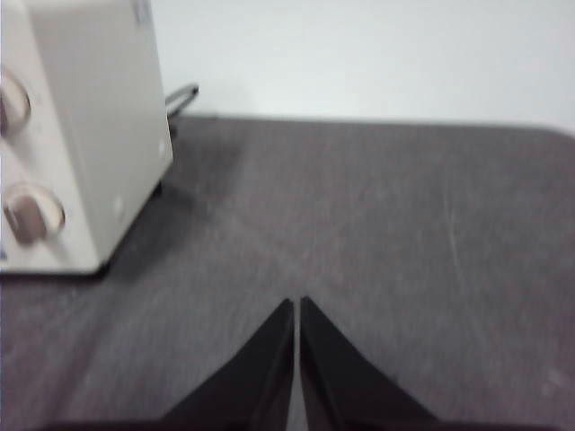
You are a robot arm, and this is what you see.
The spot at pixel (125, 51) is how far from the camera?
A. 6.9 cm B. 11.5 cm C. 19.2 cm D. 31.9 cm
D. 31.9 cm

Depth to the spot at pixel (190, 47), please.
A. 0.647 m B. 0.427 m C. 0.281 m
A. 0.647 m

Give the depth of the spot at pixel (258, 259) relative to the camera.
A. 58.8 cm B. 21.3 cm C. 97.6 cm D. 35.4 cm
D. 35.4 cm

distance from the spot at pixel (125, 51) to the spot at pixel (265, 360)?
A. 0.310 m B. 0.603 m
A. 0.310 m

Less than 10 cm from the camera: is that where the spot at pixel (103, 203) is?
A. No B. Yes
A. No

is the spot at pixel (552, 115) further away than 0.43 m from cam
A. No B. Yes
B. Yes

